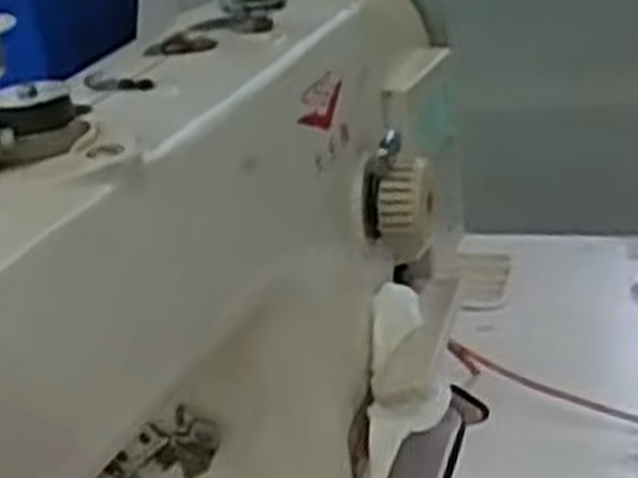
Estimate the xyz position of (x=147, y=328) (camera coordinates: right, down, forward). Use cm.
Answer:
(-5.1, 2.6, 31.4)

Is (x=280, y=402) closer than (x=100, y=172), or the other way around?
(x=100, y=172)

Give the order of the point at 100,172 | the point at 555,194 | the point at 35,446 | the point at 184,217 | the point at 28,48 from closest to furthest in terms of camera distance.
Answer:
1. the point at 35,446
2. the point at 100,172
3. the point at 184,217
4. the point at 555,194
5. the point at 28,48

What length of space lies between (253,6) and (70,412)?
0.207 metres

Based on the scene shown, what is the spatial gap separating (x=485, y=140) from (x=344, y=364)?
93.0 cm

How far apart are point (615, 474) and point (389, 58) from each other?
0.729 feet

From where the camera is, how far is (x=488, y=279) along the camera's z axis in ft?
2.325

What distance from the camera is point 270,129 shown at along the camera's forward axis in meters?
0.384

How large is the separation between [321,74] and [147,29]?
116.9 cm

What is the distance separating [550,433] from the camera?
0.545 meters

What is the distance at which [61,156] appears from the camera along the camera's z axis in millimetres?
305

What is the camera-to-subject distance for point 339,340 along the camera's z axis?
47.9cm

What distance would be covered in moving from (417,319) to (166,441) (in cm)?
13.0

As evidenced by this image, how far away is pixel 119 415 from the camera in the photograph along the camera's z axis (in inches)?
11.69

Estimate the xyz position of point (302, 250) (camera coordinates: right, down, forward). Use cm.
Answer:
(-0.7, 0.5, 42.2)

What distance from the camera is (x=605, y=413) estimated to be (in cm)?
53.6

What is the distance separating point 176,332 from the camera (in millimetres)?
331

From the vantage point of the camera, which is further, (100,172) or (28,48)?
(28,48)

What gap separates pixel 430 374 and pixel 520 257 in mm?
232

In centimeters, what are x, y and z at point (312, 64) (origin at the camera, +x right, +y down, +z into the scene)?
(-0.3, -7.1, 44.0)

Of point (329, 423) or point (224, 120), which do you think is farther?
point (329, 423)

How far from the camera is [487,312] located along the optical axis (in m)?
0.663

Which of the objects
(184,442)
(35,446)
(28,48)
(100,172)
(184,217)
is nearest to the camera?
(35,446)
